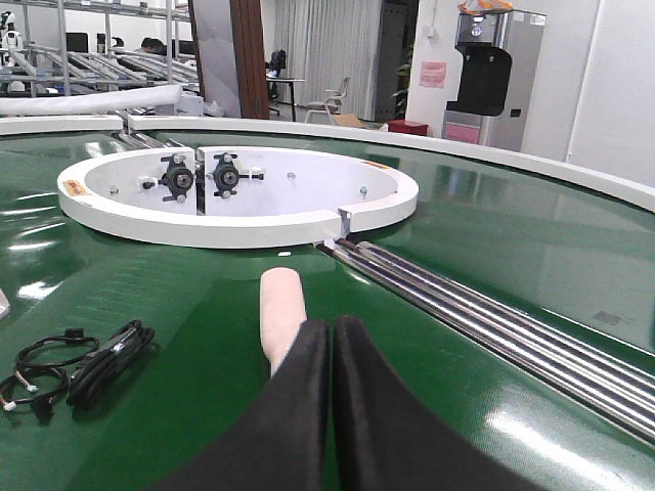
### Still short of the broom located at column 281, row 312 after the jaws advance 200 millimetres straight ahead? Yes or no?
Yes.

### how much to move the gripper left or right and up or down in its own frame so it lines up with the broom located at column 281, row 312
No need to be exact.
0.04 metres left and 0.14 metres down.

